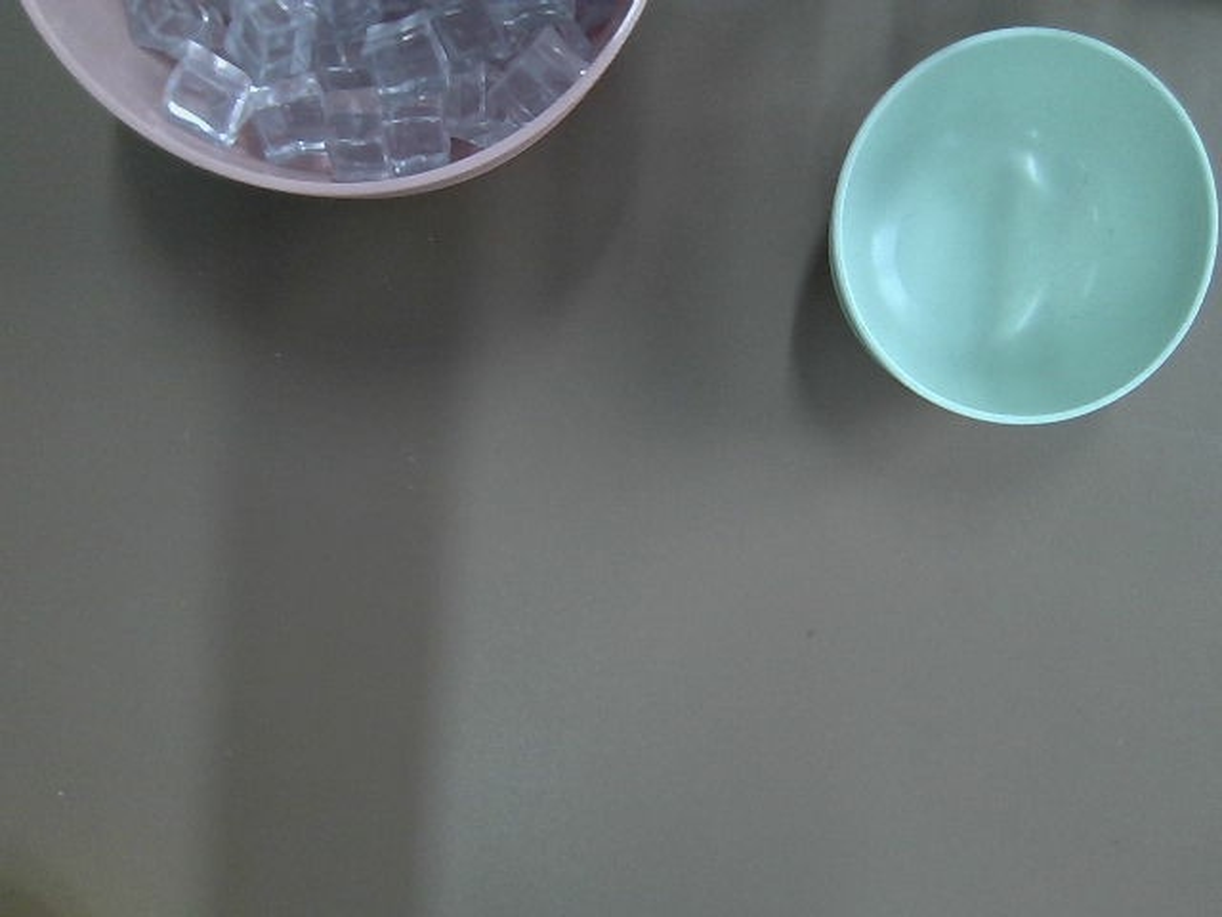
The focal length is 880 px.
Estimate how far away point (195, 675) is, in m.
0.36
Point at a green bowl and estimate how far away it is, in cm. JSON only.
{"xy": [1024, 214], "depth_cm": 34.8}
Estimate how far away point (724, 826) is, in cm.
36.9
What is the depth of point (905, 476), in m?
0.36
